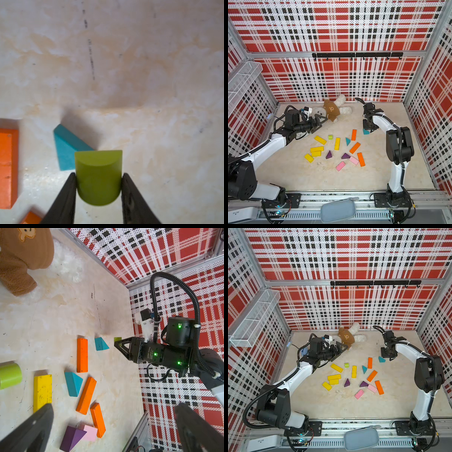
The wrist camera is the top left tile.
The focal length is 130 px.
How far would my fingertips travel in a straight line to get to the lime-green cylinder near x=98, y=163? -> 0.8 inches
